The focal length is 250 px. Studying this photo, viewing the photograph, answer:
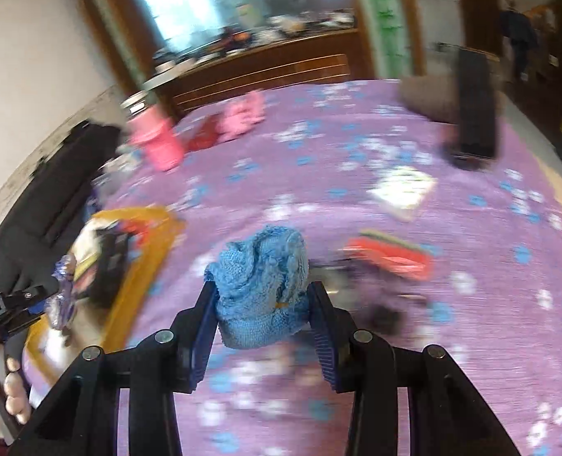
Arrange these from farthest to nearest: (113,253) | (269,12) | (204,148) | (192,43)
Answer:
(192,43) > (269,12) > (204,148) > (113,253)

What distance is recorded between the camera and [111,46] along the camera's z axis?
1041mm

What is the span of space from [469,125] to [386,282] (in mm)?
236

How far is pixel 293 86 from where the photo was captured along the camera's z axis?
24.00 inches

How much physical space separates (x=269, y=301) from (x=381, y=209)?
223 mm

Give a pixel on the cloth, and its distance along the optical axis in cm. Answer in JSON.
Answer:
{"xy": [260, 281], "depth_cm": 11.1}

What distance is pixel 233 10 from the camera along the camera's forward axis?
0.958 metres

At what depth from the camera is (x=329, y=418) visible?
0.530 feet

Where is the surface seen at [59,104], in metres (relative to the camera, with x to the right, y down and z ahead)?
(-1.360, -0.772, 0.979)

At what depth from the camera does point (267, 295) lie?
0.109m

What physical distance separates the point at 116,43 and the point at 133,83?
0.336 metres

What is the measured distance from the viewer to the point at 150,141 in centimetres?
44.9

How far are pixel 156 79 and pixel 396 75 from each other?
1.311 meters

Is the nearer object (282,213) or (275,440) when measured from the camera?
(275,440)

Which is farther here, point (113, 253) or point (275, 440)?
point (113, 253)

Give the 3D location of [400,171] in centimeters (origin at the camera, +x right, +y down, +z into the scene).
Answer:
(14.8, -6.8, 28.5)

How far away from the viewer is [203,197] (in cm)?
40.1

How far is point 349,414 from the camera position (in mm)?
159
